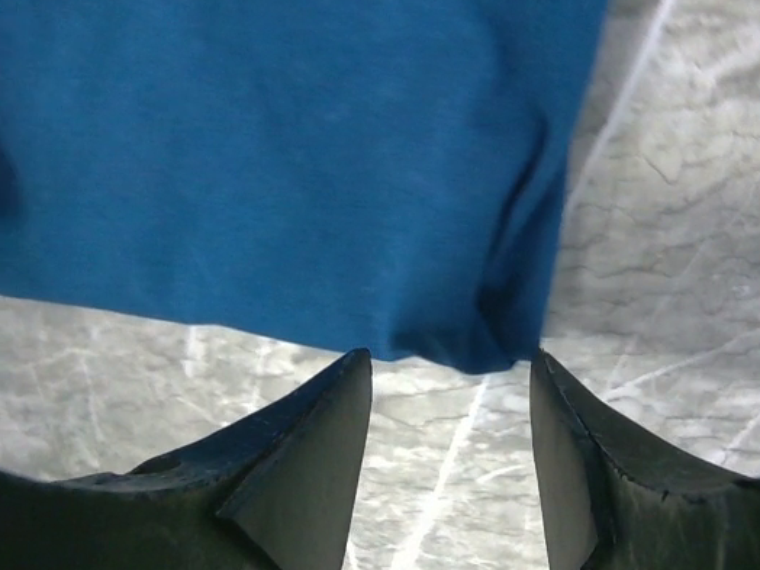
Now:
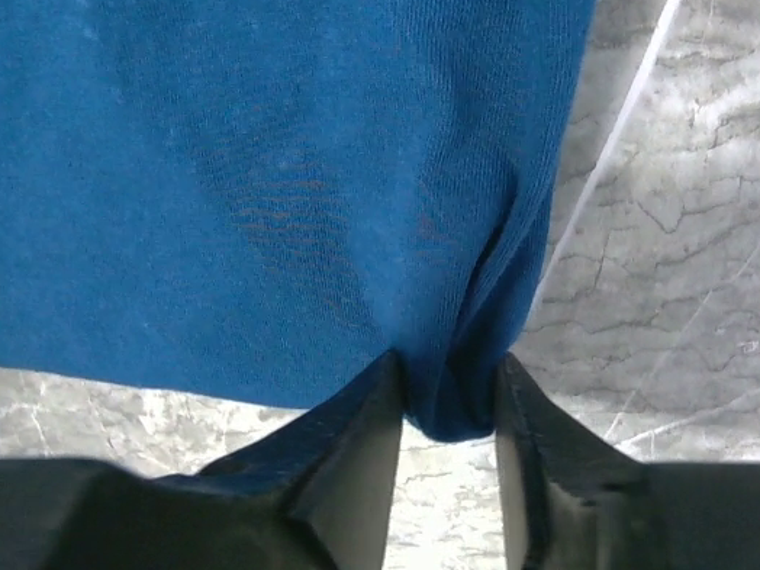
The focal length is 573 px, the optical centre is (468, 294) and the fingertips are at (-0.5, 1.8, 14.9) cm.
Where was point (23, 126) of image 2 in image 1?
[109, 80]
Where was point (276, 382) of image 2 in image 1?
[314, 320]
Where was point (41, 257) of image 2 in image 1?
[110, 198]
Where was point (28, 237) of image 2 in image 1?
[100, 179]
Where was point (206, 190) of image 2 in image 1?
[265, 138]
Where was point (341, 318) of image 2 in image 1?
[378, 259]
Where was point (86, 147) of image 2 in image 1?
[166, 100]
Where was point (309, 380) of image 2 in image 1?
[344, 319]
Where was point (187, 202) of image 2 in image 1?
[248, 148]
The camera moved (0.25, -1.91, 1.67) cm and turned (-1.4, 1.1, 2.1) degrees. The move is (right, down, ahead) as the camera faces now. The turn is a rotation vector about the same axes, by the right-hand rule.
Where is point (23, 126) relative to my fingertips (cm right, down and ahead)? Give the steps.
Match in image 1: (109, 80)
Lens distortion: small
With the camera's turn undone = (109, 80) rotated by (1.4, -1.1, -2.1) degrees = (82, 75)
Parallax in x = 82 - 23 = 59 px
Pixels from centre = 82 - 468 = -386 px
Depth = (focal length · move right - pixels from centre · move ahead) / parallax = (573 · 0.25 - (-386) · 1.67) / 59 = (143.25 - (-644.62)) / 59 = 787.87 / 59 = 13.4 cm
Right of the camera ≈ -10.6 cm
Down from the camera ≈ -4.0 cm
From the fingertips = (right, down, depth) - fingertips = (-10.6, -4.0, 13.4) - (-0.5, 1.8, 14.9) = (-10.1, -5.8, -1.5) cm
Between the fingers? no
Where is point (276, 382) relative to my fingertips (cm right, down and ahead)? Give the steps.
Match in image 1: (314, 320)
Lens distortion: small
With the camera's turn undone = (314, 320) rotated by (1.4, -1.1, -2.1) degrees = (303, 312)
Parallax in y = 312 - 382 = -70 px
Pixels from centre = 312 - 294 = 18 px
Depth = (focal length · move down - pixels from centre · move ahead) / parallax = (573 · (-1.91) - 18 · 1.67) / (-70) = (-1094.43 - 30.06) / (-70) = -1124.49 / (-70) = 16.1 cm
Right of the camera = (x - centre x) · depth / focal length = (276 - 468) · 16.1 / 573 = -5.4 cm
Down from the camera = (y - centre y) · depth / focal length = (382 - 294) · 16.1 / 573 = 2.5 cm
From the fingertips = (right, down, depth) - fingertips = (-5.4, 2.5, 16.1) - (-0.5, 1.8, 14.9) = (-4.9, 0.7, 1.2) cm
Between the fingers? maybe
